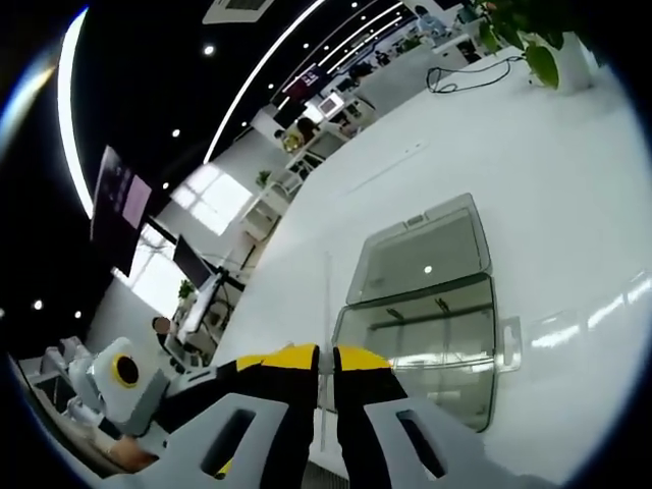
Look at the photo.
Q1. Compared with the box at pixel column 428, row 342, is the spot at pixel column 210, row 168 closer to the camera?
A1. no

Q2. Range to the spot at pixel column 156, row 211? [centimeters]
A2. 382.5 centimeters

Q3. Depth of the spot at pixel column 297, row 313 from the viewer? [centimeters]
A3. 39.5 centimeters

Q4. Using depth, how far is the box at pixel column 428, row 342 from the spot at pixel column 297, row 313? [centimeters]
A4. 26.8 centimeters

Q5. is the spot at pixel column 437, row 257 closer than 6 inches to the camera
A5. no

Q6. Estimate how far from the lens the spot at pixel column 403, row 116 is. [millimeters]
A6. 656 millimeters

